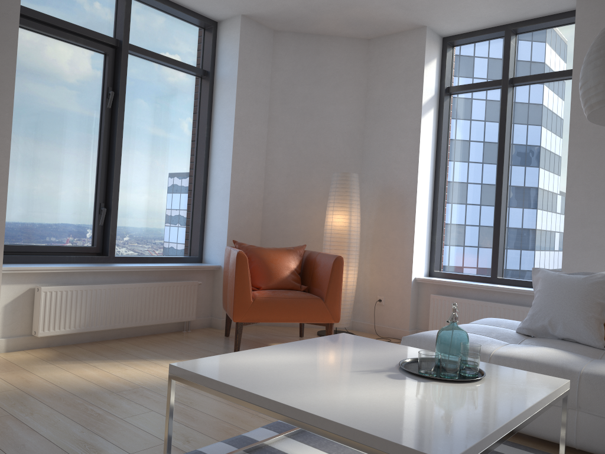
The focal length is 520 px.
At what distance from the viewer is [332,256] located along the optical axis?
13.9 feet

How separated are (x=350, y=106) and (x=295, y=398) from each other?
421 centimetres

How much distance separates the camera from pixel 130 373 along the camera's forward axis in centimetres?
333

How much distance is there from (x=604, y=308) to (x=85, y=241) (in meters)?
3.82

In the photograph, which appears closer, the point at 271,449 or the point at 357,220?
the point at 271,449

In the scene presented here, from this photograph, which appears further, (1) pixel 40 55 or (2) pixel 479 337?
(1) pixel 40 55

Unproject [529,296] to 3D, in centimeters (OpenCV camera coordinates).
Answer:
(191, 58, 441)

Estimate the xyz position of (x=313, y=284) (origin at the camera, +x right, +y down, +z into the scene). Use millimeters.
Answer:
(92, 479, 4399)

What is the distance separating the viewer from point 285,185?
5.34m

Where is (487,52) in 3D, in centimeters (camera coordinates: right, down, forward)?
(179, -169, 507)

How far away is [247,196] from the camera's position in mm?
5151

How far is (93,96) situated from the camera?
4398 mm

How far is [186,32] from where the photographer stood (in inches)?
200

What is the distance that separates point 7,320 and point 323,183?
3.05 meters

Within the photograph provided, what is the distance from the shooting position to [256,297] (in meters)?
3.99

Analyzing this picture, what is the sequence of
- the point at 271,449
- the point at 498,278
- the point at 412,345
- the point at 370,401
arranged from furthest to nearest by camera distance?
the point at 498,278, the point at 412,345, the point at 271,449, the point at 370,401

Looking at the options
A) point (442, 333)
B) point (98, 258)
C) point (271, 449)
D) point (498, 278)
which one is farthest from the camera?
point (498, 278)

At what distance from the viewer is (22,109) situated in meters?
3.97

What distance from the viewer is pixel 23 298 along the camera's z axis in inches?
147

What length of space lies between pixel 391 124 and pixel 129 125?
248 cm

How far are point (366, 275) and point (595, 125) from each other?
2.41 metres

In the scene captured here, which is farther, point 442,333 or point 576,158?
point 576,158

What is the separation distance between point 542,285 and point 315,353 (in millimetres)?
1724
